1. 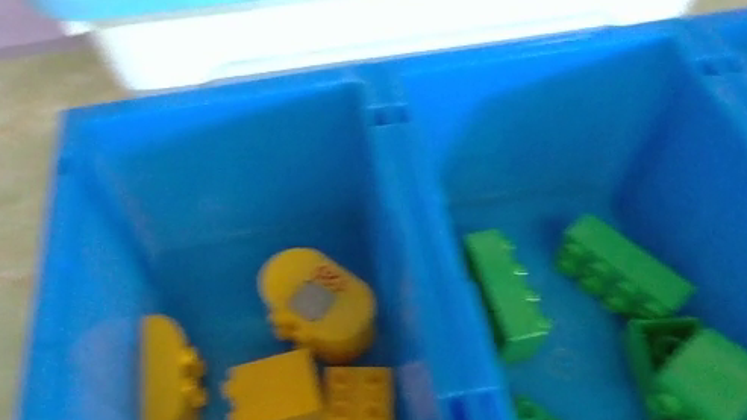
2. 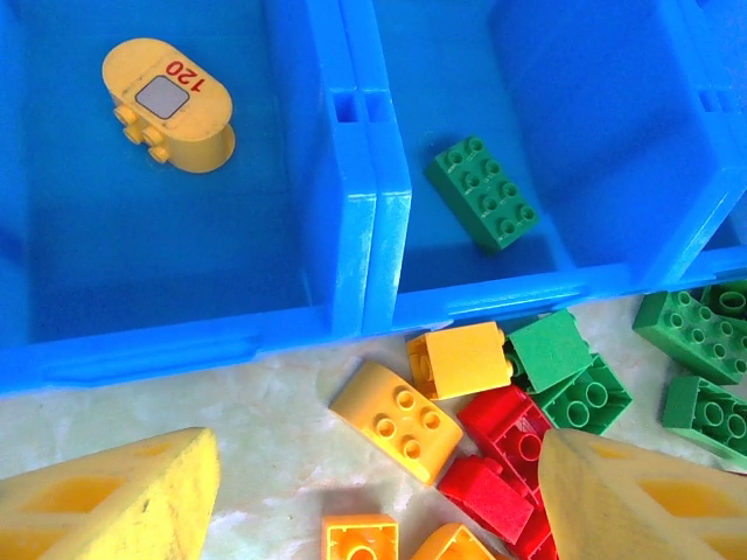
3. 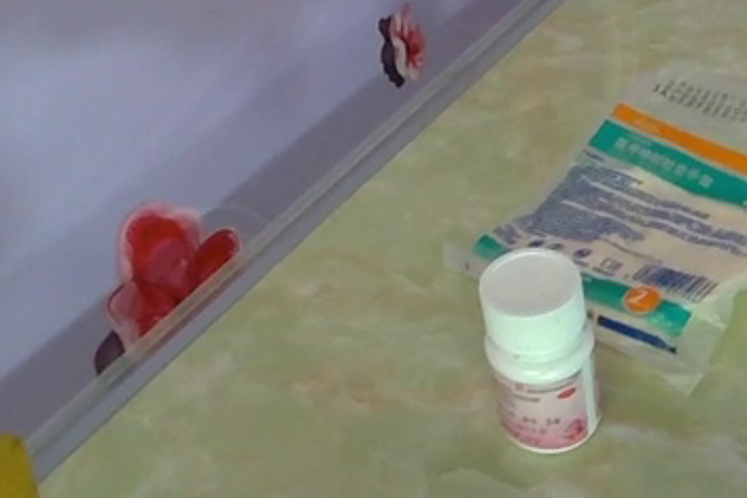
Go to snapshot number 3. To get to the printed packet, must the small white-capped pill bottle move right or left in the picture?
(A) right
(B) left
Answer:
(A) right
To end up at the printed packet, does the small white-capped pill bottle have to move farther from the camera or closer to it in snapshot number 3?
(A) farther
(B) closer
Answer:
(A) farther
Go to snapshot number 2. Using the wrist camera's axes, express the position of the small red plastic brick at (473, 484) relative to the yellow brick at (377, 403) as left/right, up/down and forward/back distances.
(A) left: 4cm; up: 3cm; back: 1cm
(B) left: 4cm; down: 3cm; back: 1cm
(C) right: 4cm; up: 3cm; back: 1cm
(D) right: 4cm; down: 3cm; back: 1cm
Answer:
(D) right: 4cm; down: 3cm; back: 1cm
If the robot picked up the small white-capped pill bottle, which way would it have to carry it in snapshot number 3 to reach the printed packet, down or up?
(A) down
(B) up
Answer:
(B) up
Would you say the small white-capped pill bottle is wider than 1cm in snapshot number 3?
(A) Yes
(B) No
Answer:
(A) Yes
